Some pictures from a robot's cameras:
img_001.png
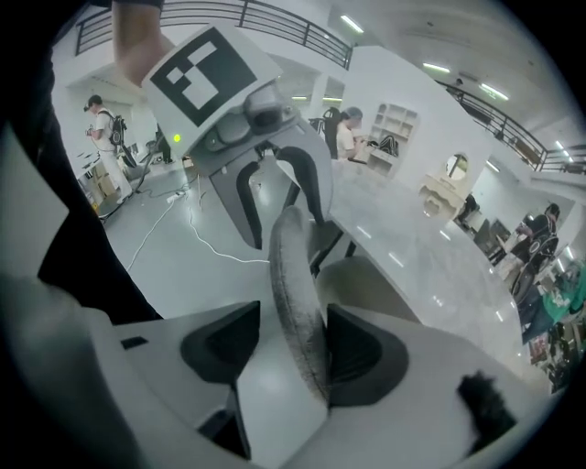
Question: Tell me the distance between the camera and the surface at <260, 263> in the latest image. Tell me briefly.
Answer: Around 40.7 inches.

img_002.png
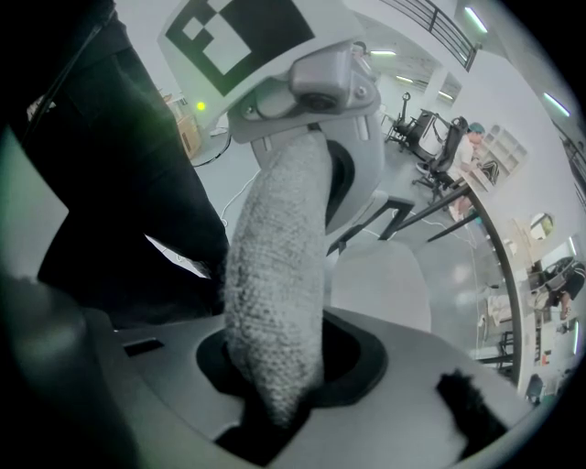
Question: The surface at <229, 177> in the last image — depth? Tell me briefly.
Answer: Its depth is about 48.8 inches.

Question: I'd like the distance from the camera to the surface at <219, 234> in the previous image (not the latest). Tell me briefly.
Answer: About 45.6 inches from the camera.

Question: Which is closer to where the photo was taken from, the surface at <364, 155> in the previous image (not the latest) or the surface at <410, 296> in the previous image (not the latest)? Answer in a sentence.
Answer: The surface at <410, 296> in the previous image (not the latest) is closest.

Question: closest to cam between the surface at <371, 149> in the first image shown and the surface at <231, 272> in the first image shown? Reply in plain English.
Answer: Looks like the surface at <231, 272> in the first image shown.

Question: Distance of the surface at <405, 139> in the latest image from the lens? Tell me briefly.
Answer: It's roughly 87.9 inches from the lens.

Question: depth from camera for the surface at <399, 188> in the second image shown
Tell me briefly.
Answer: 58.8 inches.

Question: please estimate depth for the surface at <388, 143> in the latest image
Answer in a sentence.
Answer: The camera is 89.5 inches from the surface at <388, 143> in the latest image.

